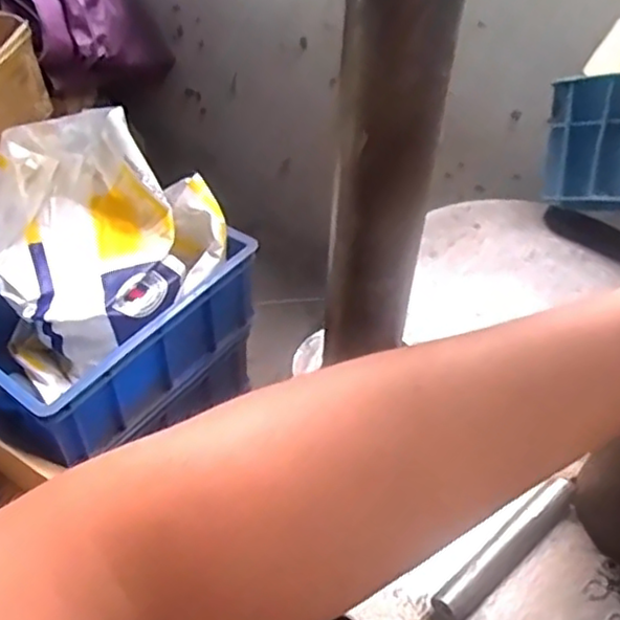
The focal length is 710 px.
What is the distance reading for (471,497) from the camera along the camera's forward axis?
0.974ft

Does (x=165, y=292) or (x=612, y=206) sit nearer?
(x=612, y=206)

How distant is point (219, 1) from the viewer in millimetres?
1239

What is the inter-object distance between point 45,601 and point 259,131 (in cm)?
118.3

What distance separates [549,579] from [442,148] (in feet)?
2.56

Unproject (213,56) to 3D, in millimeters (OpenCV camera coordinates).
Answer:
(-183, -462, 1310)

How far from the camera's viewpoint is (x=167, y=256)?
1.00 metres

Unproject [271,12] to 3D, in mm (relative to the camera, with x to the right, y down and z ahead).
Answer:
(-68, -476, 1171)

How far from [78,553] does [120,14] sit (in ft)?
3.67

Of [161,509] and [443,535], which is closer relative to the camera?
[161,509]

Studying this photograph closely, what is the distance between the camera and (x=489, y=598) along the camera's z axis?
494 millimetres

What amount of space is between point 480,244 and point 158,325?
410 millimetres

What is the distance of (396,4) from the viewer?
1.278 ft

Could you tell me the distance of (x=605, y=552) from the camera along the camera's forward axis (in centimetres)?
52.1

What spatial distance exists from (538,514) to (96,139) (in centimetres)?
79.9

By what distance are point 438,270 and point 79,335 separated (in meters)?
0.50

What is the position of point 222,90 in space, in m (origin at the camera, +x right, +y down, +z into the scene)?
(-0.168, -0.404, 1.329)

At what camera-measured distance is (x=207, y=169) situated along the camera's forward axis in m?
1.45

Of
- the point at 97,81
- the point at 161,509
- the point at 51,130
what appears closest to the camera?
the point at 161,509

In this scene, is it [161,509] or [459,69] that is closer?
[161,509]

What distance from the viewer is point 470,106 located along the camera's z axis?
1093 millimetres

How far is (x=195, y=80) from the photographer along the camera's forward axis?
1361 millimetres

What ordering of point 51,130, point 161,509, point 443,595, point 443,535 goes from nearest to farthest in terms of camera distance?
point 161,509 < point 443,535 < point 443,595 < point 51,130
